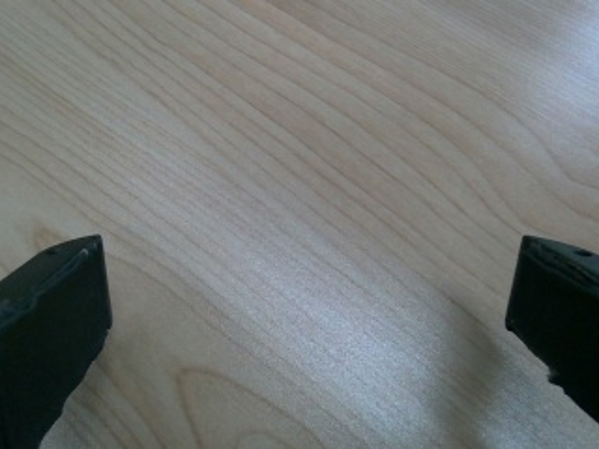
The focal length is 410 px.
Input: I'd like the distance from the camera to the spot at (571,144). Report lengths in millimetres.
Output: Roughly 139 mm.
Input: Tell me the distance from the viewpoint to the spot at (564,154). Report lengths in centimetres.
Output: About 13.7 cm from the camera.
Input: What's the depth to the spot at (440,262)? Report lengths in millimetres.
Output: That's 115 mm.
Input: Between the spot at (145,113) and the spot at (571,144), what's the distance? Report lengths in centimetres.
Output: Best guess: 14.1 cm.
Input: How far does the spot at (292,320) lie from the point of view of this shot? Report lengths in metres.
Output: It's 0.104 m away.
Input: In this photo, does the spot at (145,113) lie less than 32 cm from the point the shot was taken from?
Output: Yes.
